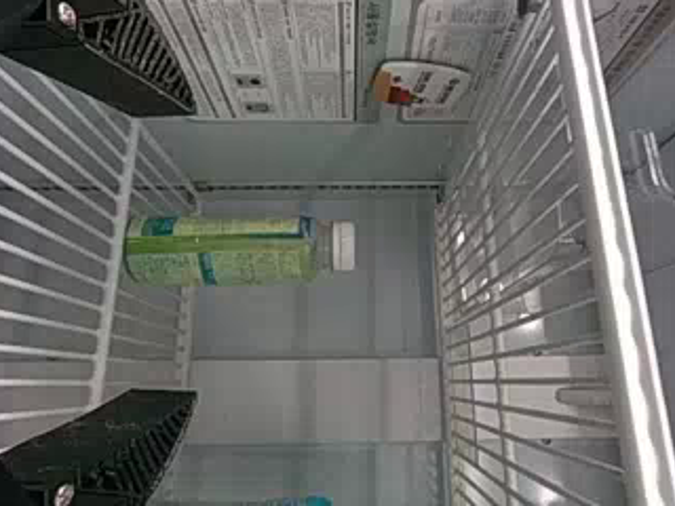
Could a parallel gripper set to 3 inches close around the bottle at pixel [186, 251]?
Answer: Yes
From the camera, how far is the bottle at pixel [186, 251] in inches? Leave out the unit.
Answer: 13.7
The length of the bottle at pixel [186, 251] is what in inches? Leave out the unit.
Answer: 6.8
